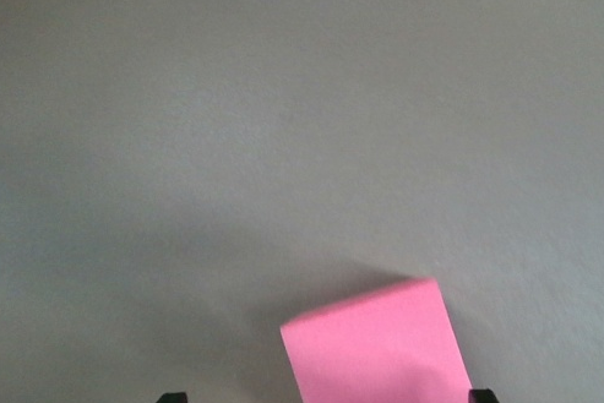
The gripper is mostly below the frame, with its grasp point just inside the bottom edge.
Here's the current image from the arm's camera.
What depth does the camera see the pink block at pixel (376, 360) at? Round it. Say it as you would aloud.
seven inches
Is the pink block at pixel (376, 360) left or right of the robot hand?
right
